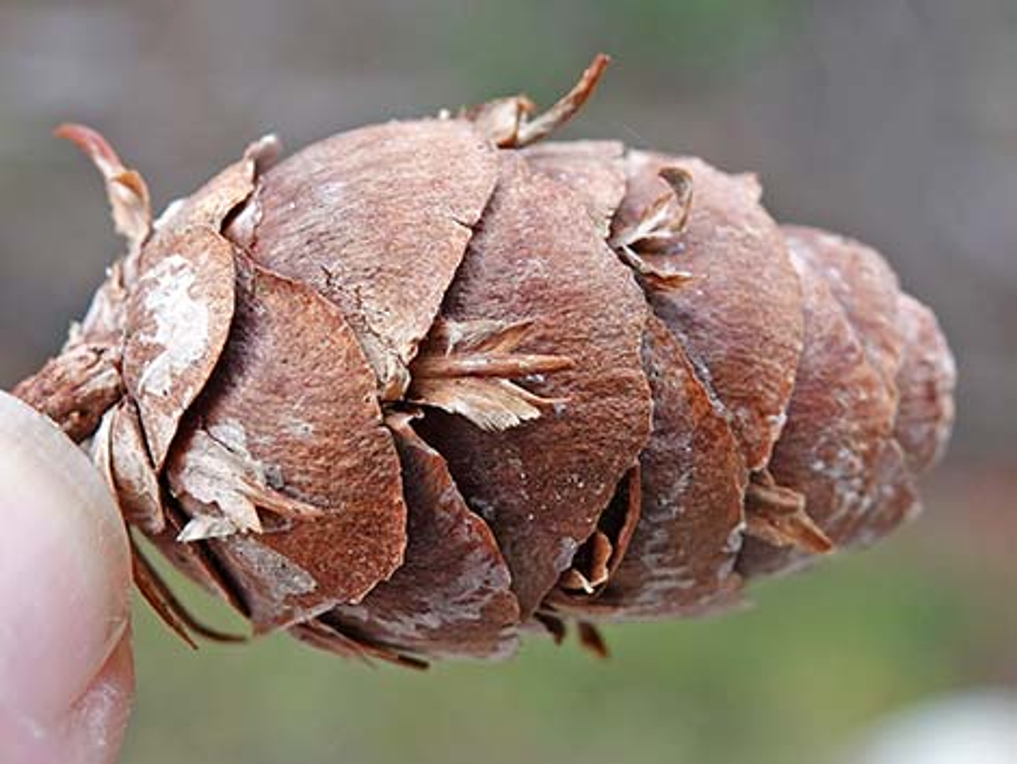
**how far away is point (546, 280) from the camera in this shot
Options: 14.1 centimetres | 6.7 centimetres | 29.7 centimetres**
14.1 centimetres

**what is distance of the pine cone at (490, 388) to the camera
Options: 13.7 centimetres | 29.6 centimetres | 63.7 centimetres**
13.7 centimetres

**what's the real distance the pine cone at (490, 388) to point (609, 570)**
1.5 centimetres

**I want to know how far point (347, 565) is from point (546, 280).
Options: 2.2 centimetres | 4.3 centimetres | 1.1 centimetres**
2.2 centimetres

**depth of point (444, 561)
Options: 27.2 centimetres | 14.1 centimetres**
14.1 centimetres

